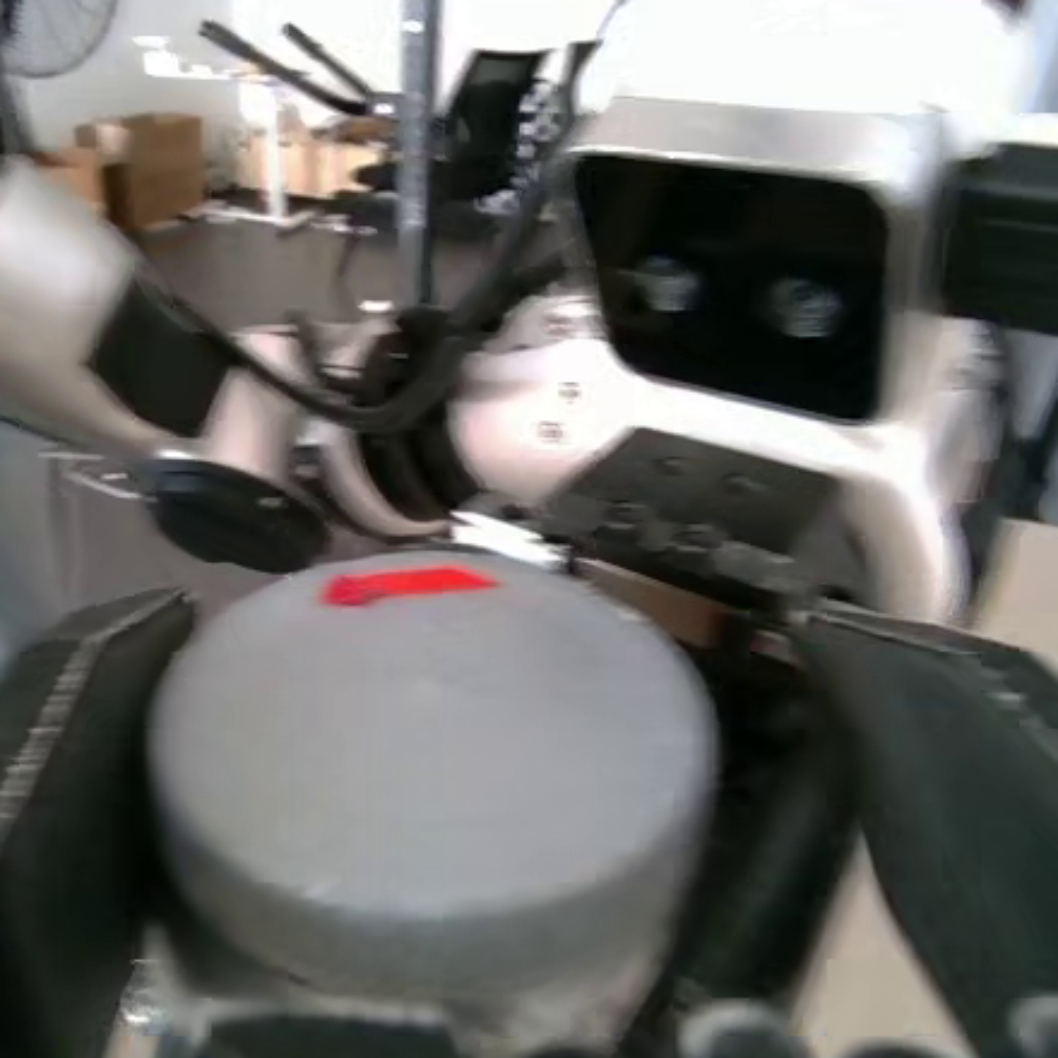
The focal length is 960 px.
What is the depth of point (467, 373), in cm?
23.4
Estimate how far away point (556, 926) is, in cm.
6.9
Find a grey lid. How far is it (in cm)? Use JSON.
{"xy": [424, 794], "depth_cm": 7.5}
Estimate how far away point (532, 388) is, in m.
0.221
